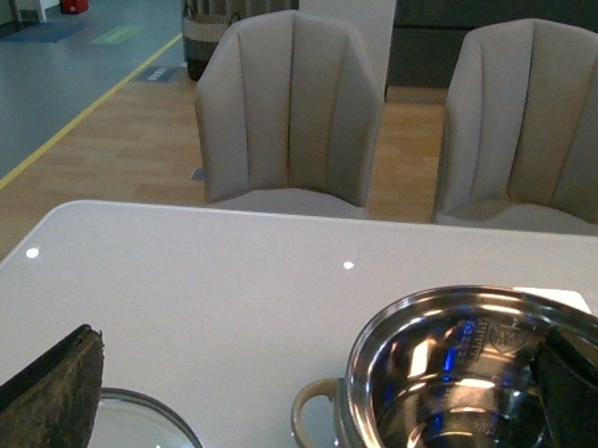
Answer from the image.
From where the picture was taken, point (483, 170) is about 1.40 m away.
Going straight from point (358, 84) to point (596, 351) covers 1.26 m.
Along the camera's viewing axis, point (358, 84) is 1.30 m out.
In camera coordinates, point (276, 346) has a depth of 0.59 m.
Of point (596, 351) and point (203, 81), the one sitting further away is point (203, 81).
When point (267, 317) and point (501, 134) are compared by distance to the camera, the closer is point (267, 317).
